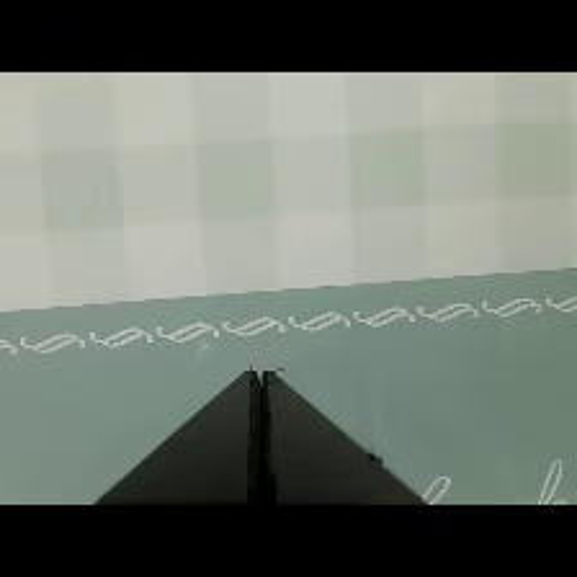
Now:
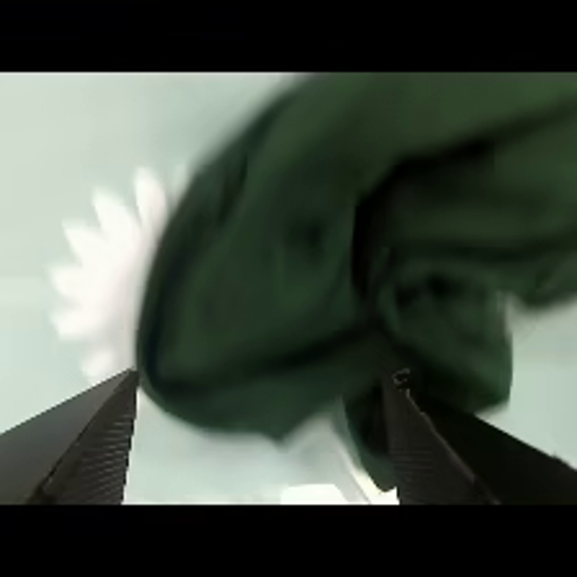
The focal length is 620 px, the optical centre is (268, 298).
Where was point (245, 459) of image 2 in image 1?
out of view
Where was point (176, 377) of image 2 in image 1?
out of view
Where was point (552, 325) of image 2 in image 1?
out of view
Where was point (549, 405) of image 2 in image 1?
out of view
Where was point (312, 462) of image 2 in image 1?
out of view
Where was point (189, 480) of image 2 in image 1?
out of view
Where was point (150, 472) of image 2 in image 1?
out of view
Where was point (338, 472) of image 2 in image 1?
out of view
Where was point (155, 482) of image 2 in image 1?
out of view
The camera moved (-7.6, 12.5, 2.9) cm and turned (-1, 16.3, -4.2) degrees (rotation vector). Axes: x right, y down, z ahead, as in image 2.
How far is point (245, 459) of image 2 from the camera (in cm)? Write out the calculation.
Same point in image 1: out of view, so can't triangulate
Estimated depth ≈ 31.2 cm
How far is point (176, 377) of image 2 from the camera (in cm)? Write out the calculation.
Same point in image 1: out of view, so can't triangulate
Estimated depth ≈ 28.4 cm
